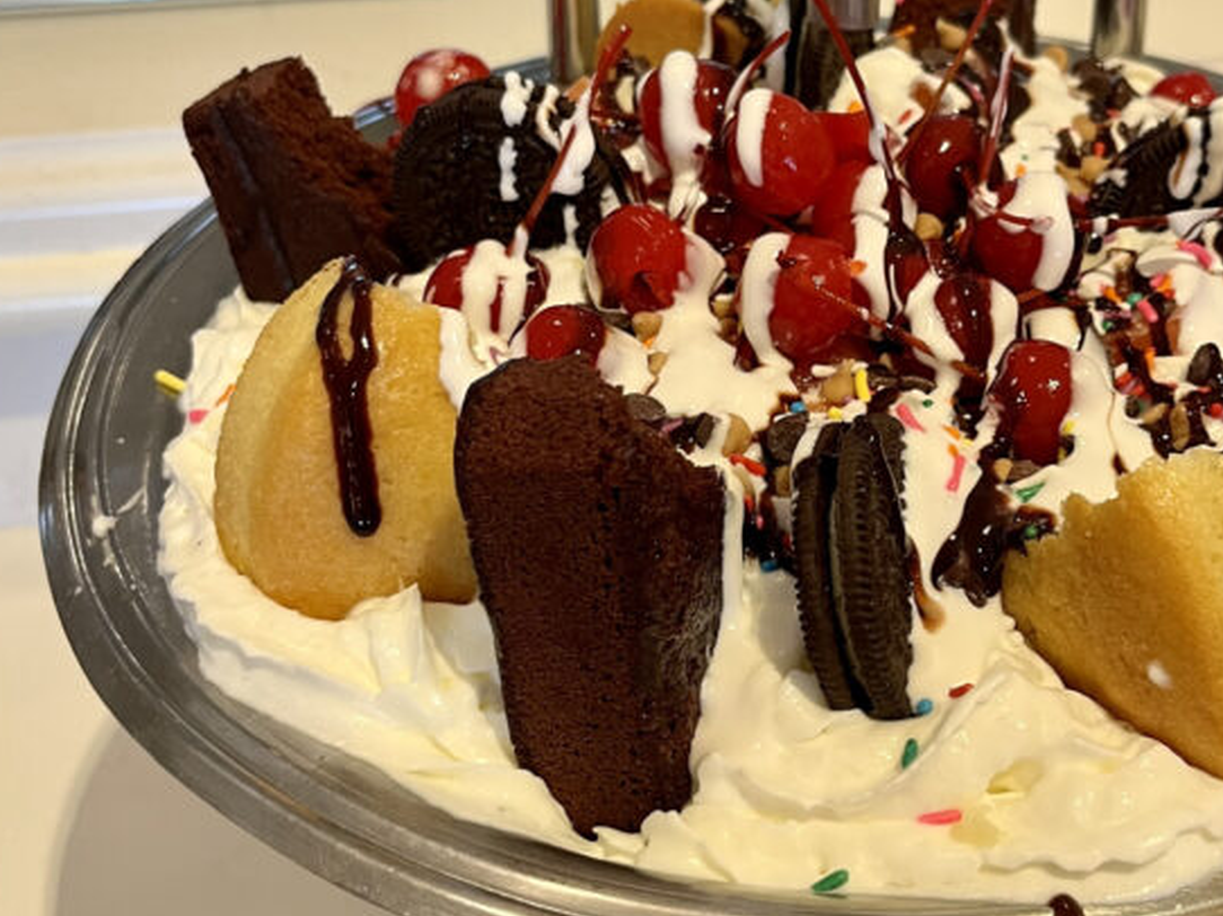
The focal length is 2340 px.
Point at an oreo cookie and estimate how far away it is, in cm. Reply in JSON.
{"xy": [854, 567], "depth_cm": 34.7}
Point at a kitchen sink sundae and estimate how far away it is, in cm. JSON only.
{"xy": [854, 452], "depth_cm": 34.9}
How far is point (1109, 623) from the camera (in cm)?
35.5
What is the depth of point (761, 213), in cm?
42.3
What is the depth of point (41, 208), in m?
0.59
